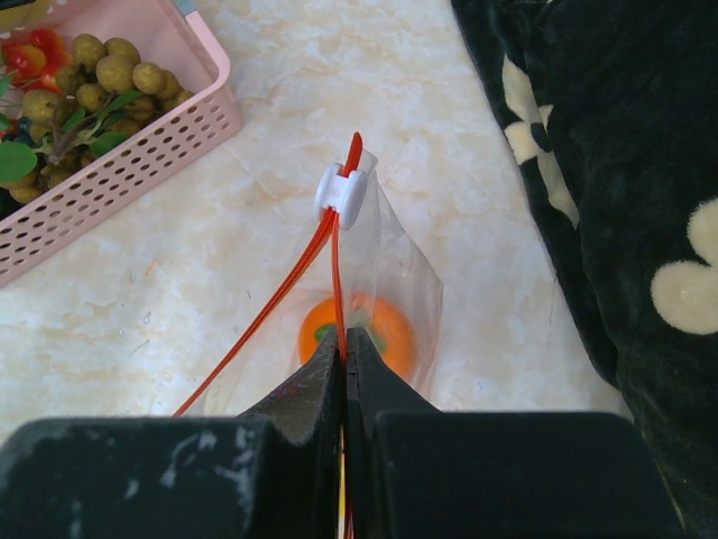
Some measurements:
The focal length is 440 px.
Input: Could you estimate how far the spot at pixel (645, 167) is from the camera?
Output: The spot at pixel (645, 167) sits about 26.6 centimeters away.
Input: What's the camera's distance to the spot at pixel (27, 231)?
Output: Close to 33.4 centimeters.
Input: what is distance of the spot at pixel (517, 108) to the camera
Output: Looks like 38.9 centimeters.
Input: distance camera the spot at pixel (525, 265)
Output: About 38.3 centimeters.
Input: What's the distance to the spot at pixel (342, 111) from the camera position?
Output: It's roughly 40.6 centimeters from the lens.
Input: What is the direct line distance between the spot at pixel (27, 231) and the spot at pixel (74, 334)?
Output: roughly 9.6 centimeters
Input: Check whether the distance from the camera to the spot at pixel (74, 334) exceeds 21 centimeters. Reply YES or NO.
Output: YES
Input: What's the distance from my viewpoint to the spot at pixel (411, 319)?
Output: The camera is 38.4 centimeters from the spot at pixel (411, 319).
